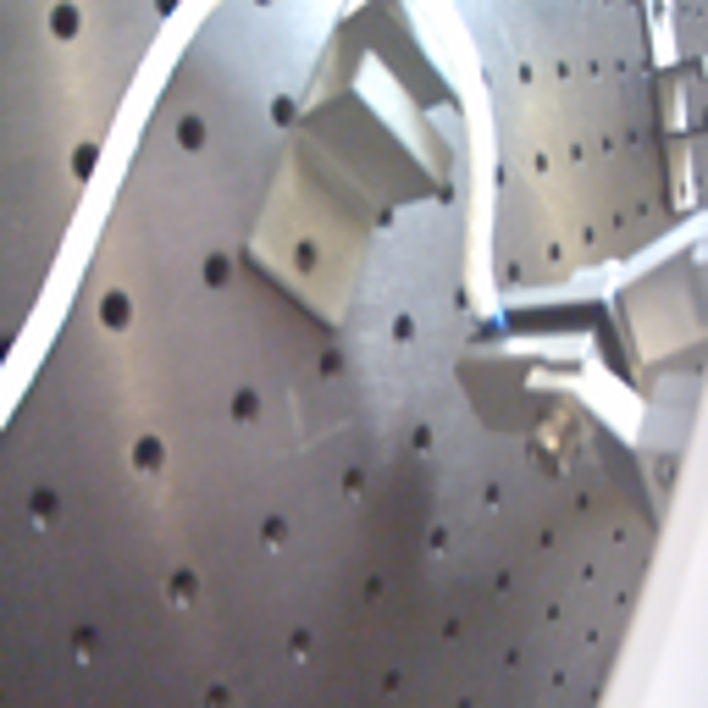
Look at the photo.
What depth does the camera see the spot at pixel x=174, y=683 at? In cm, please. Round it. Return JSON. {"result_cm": 12}
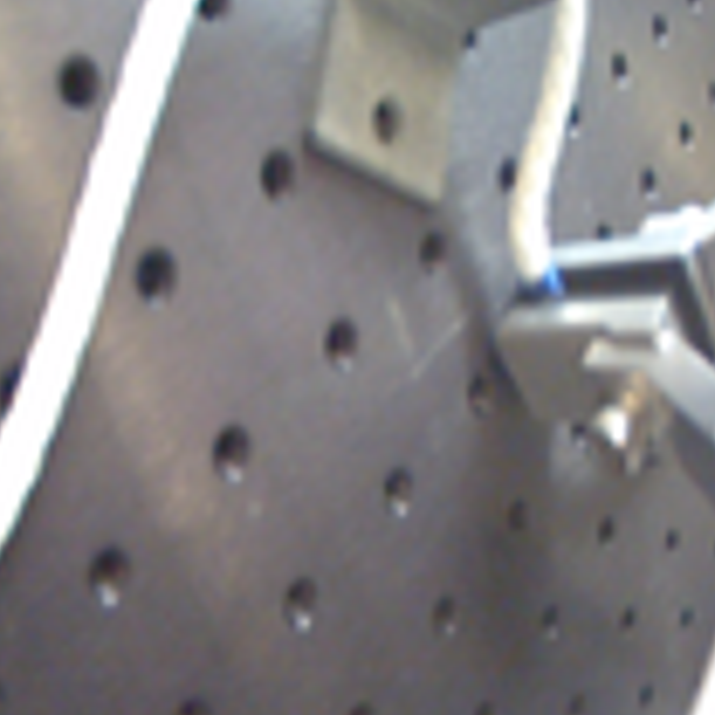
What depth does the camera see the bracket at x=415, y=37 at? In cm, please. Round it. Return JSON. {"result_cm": 13}
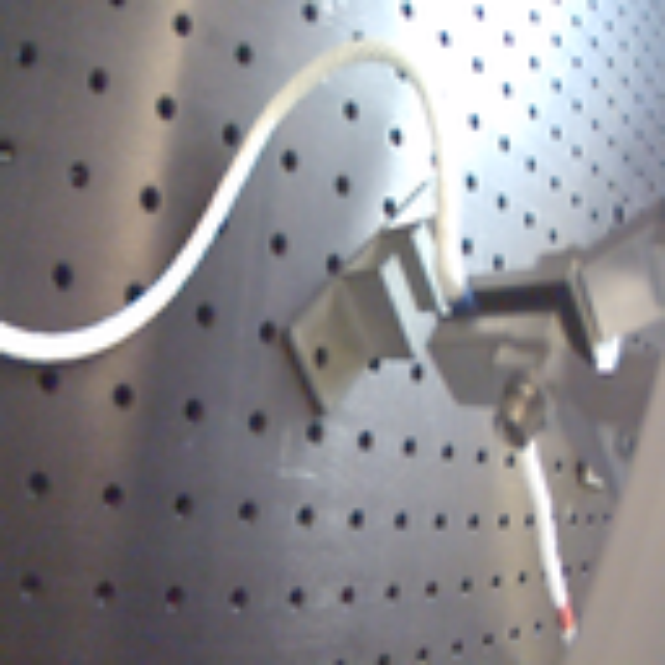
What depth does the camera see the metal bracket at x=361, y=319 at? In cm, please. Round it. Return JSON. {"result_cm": 21}
